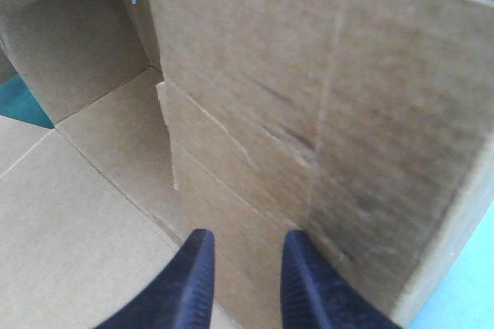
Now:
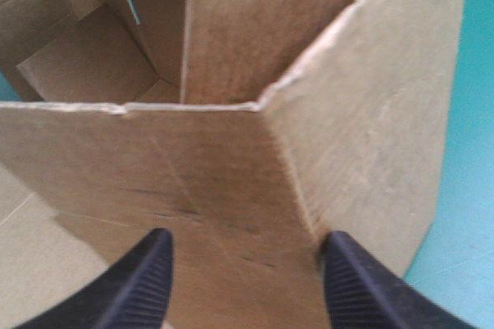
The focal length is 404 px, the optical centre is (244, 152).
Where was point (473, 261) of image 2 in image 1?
out of view
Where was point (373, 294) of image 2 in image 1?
on the gripper
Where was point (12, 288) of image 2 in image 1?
out of view
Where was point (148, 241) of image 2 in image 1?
on the gripper
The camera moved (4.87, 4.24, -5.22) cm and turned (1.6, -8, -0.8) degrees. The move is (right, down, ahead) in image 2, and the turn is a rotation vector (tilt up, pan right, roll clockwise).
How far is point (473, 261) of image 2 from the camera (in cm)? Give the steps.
Same point in image 1: out of view, so can't triangulate
Depth ≈ 22.9 cm
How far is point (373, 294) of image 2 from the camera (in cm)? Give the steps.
Same point in image 1: it moves with the camera, so can't triangulate
Depth ≈ 8.5 cm
